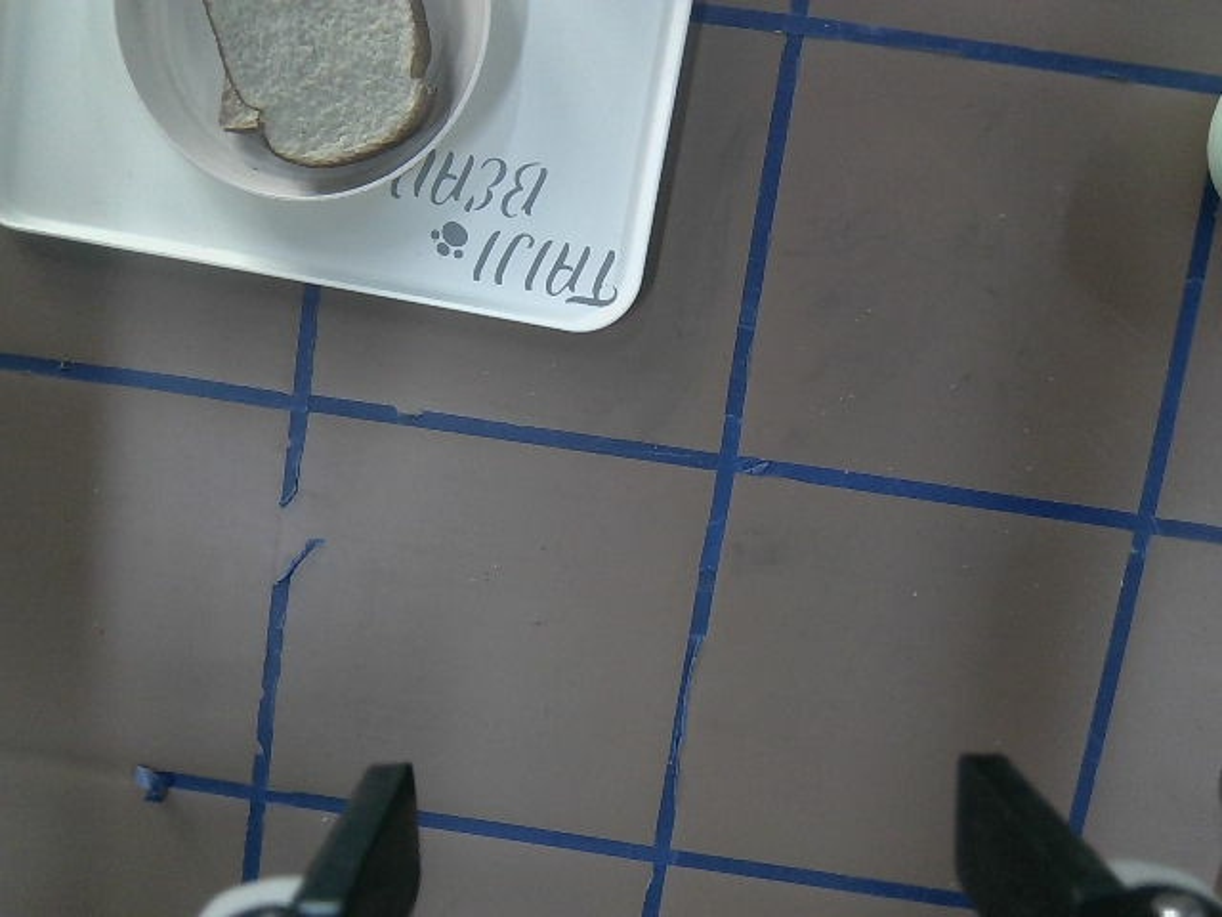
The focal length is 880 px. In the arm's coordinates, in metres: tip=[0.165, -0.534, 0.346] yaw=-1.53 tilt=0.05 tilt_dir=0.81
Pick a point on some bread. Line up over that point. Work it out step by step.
Bread: pixel (325, 75)
Going straight down, the gripper lands at: (661, 527)
Error right in the image ≈ -0.173 m
Error up in the image ≈ 0.246 m
Image right, in the arm's axes = (cos(yaw), sin(yaw)) = (cos(-1.53), sin(-1.53)) = (0.041, -0.999)
Image up, in the arm's axes = (-sin(yaw), cos(yaw)) = (0.999, 0.041)
Move = error right · image right + error up · image up = -0.173 · (0.041, -0.999) + 0.246 · (0.999, 0.041) = (0.239, 0.183) m
New position = tip + move = (0.165, -0.534) + (0.239, 0.183) = (0.404, -0.351) m
Length of the move = √(0.239² + 0.183²) = 0.301 m
Already lined up (within 0.02 m)? 0.301 ≥ 0.02, so no
